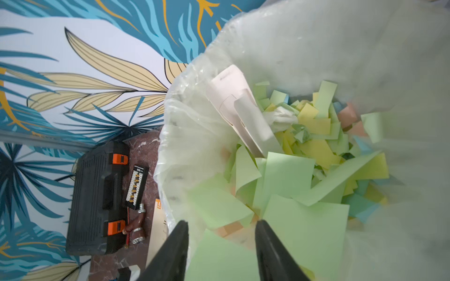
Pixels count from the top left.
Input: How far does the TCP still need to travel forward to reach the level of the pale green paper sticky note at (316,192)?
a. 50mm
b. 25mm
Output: a.
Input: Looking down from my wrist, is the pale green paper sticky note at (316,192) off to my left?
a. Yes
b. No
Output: b.
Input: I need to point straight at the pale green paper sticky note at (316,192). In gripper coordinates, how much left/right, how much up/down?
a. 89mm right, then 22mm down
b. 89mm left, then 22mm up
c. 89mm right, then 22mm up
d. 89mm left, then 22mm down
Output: a.
